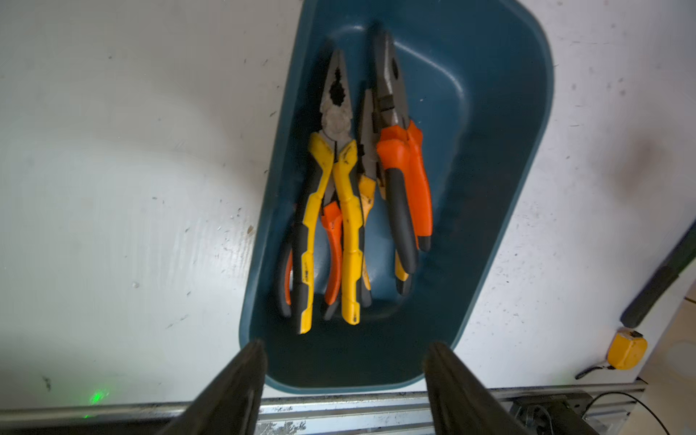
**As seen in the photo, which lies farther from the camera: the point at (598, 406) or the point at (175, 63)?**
the point at (598, 406)

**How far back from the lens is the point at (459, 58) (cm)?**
18.1 cm

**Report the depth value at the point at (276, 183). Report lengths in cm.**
11.8 cm

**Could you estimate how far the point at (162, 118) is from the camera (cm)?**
15.2 cm

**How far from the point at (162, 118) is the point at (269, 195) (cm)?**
9.7 cm

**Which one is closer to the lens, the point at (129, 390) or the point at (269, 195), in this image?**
the point at (269, 195)

